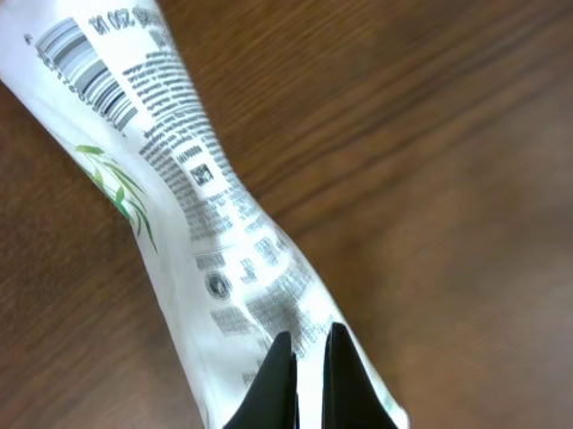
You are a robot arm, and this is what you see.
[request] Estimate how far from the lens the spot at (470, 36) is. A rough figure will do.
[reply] 0.14 m
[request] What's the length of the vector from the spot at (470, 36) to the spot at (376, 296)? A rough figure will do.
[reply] 0.10 m
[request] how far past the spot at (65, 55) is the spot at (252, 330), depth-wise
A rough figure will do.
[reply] 0.03 m
